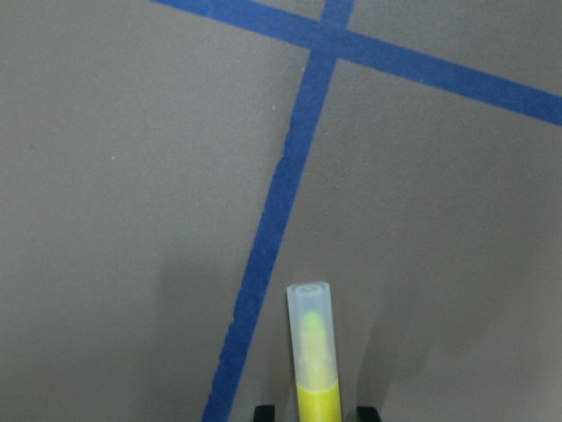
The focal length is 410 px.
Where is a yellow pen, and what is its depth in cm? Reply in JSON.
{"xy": [309, 299], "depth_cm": 14.7}
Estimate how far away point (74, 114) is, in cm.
14.8
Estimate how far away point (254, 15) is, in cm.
14.5
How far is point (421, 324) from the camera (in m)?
0.157
